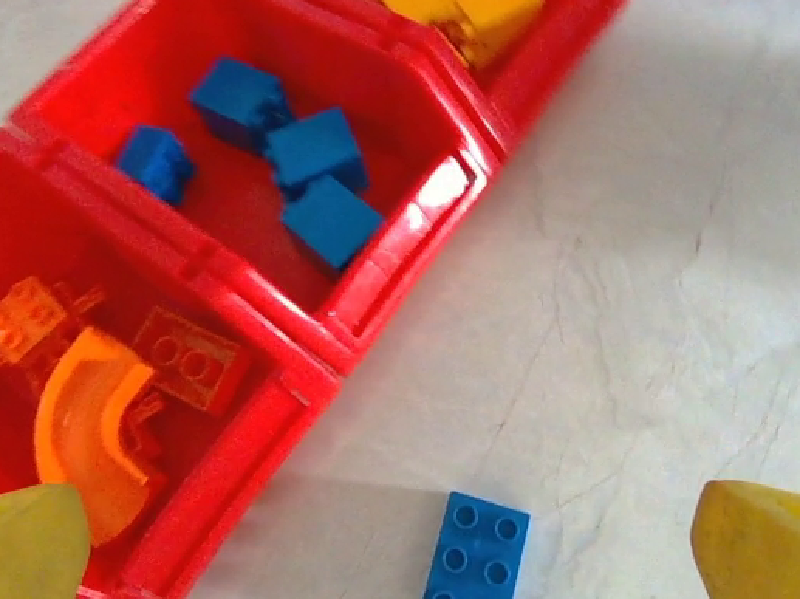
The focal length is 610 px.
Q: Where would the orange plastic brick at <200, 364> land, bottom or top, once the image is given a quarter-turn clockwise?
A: top
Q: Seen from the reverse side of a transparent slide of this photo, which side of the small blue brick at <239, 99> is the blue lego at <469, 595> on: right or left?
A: left
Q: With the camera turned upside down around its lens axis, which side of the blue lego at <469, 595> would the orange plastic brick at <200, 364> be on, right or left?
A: right
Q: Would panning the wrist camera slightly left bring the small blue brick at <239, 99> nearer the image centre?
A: yes
